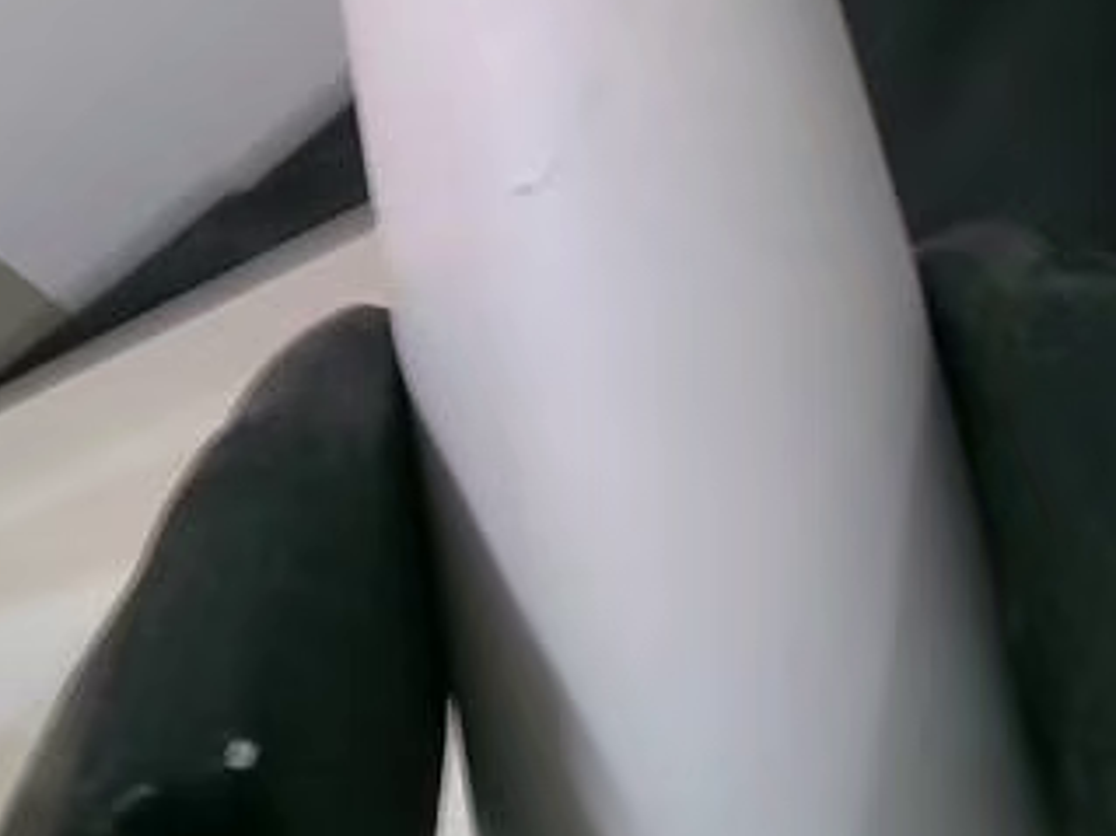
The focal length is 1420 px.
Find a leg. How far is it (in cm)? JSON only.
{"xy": [596, 292], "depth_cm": 7.5}
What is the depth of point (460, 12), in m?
0.080
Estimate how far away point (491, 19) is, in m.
0.079
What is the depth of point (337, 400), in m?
0.077
